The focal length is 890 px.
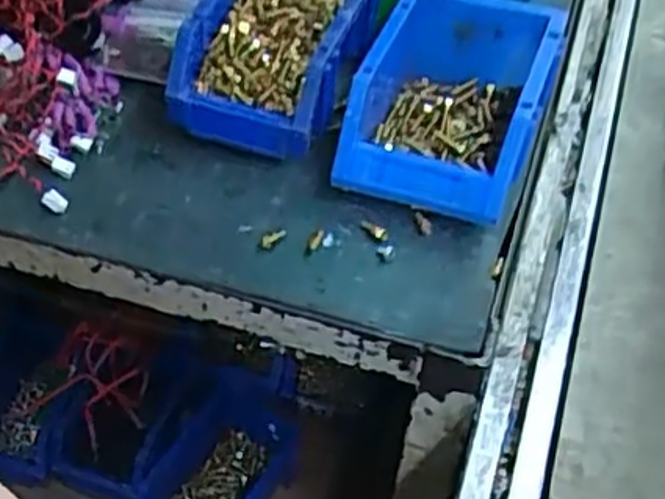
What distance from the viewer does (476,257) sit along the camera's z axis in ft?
1.86

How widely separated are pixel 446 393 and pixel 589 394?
79mm

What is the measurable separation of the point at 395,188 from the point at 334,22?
13.1 centimetres

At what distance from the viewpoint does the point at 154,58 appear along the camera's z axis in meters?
0.67

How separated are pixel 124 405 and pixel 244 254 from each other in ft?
1.31

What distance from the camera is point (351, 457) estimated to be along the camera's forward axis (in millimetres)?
890

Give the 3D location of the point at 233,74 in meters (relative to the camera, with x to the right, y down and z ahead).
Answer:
(-0.066, -0.115, 0.602)

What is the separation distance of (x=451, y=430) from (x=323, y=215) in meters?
0.16

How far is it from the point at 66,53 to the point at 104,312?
0.32 metres

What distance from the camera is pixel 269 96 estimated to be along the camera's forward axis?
59.3 centimetres

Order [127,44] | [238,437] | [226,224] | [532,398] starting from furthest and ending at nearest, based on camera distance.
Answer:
[238,437] > [127,44] > [226,224] > [532,398]

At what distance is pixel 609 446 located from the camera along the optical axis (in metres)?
0.50

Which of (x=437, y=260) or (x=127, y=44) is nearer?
(x=437, y=260)

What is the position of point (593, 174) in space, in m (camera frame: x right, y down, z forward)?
(0.184, -0.052, 0.669)

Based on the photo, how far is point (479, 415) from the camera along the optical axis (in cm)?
51.3

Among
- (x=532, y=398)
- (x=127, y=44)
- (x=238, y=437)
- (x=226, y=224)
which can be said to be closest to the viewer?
(x=532, y=398)

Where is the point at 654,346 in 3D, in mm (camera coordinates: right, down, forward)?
(190, 59, 552)

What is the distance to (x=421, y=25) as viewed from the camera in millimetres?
681

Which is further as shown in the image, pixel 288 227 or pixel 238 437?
pixel 238 437

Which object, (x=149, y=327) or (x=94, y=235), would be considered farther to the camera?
(x=149, y=327)

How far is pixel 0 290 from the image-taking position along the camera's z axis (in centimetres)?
88.7

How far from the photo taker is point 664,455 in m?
0.50

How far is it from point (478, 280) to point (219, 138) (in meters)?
0.19
